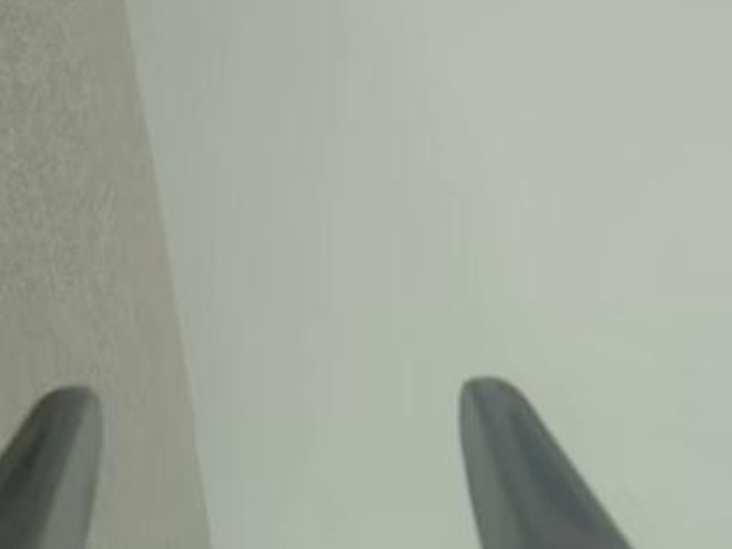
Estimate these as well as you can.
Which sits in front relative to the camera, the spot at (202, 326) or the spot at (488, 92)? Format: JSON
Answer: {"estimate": "spot at (488, 92)"}
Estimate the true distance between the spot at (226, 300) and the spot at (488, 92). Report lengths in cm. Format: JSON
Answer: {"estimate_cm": 26.2}
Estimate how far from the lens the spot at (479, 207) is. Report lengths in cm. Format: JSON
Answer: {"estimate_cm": 67.7}
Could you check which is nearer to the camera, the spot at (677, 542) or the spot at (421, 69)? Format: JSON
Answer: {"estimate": "spot at (421, 69)"}
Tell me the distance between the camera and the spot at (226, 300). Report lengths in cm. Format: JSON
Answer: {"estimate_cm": 73.3}
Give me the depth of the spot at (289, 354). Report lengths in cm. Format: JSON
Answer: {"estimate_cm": 75.9}
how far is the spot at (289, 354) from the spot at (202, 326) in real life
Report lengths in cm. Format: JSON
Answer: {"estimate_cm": 7.6}
